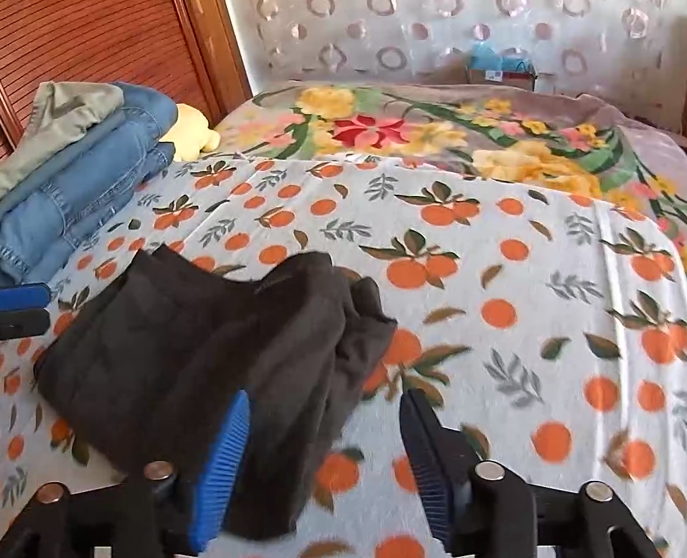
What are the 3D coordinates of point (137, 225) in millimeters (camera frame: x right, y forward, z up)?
(-183, 309, 50)

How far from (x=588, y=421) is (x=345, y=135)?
0.90m

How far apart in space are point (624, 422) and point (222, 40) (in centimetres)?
216.5

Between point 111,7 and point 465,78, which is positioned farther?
point 465,78

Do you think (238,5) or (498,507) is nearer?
(498,507)

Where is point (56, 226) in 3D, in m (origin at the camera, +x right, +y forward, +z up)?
(-0.254, 0.274, 0.051)

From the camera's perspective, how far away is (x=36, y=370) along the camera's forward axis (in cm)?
19.1

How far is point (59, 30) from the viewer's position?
1.966ft

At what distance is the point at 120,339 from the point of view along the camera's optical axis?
0.20 m

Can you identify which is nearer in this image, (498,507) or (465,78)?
(498,507)

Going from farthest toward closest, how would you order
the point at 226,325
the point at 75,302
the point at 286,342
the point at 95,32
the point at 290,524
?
the point at 95,32 > the point at 75,302 > the point at 226,325 > the point at 286,342 > the point at 290,524

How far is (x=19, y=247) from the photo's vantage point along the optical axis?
0.24 metres

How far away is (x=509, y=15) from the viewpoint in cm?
133.6

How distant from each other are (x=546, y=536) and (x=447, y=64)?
1.96 m

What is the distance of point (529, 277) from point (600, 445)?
0.332 ft

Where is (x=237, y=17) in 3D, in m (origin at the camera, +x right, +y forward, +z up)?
(-0.562, 1.738, 1.471)

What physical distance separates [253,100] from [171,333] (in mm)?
1187

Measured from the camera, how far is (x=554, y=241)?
0.22 metres

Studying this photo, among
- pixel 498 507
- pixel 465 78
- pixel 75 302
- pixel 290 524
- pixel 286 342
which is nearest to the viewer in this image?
pixel 498 507

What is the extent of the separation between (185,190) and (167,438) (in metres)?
0.25

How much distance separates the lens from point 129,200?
349mm

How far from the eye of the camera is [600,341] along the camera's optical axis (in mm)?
163

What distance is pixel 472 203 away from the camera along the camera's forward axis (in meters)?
0.25
